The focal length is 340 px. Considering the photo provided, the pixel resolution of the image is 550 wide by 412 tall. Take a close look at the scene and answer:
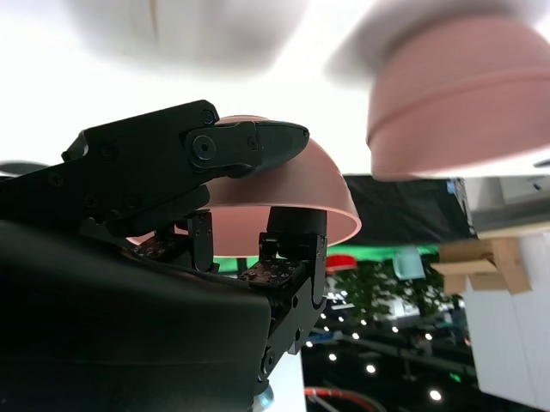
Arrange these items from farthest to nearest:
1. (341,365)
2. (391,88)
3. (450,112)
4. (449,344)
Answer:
1. (341,365)
2. (449,344)
3. (391,88)
4. (450,112)

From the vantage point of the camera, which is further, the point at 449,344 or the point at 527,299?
the point at 449,344

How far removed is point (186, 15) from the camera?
19.0cm

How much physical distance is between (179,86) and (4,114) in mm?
151

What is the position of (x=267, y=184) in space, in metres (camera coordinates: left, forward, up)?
(0.004, 0.123, 0.009)

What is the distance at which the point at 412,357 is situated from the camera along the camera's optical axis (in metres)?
4.864

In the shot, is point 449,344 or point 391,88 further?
point 449,344

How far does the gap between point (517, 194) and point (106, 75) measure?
78.30 inches

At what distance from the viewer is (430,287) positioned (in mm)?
4029

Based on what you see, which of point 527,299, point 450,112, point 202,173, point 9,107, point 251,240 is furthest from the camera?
point 527,299

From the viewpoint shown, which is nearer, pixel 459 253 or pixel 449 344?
pixel 459 253

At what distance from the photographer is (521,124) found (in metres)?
0.163

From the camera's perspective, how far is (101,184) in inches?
2.86

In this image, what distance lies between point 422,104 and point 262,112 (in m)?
0.170

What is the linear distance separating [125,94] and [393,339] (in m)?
5.616

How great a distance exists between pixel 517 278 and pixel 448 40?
2230mm

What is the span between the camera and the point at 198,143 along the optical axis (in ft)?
0.275

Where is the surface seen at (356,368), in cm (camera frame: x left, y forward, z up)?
(-120.8, 516.7, -246.5)

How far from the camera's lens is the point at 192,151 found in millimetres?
83

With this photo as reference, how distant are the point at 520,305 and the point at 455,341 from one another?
106.33 inches

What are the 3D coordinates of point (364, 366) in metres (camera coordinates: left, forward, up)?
(-1.369, 5.281, -2.493)

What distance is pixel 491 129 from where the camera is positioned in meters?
0.166

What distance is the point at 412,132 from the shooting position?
0.186 meters
